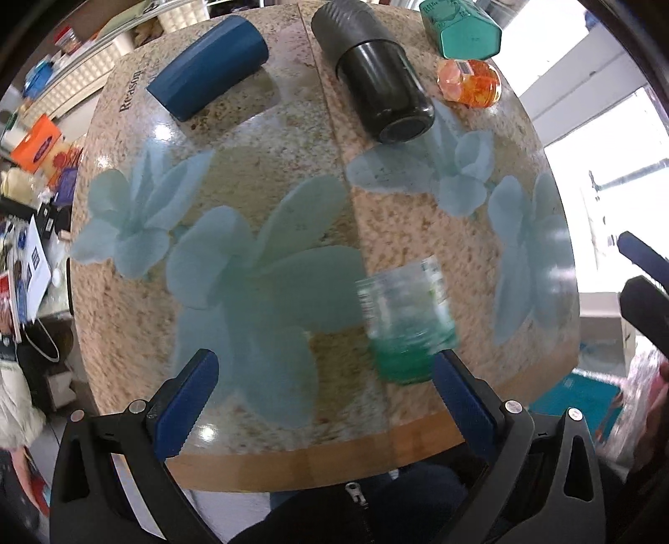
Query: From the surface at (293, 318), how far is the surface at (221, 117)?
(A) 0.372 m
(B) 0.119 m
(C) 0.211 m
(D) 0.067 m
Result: (C)
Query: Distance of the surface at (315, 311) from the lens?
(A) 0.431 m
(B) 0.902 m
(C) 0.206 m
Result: (C)
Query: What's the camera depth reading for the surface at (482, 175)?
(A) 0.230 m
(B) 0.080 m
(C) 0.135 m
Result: (A)
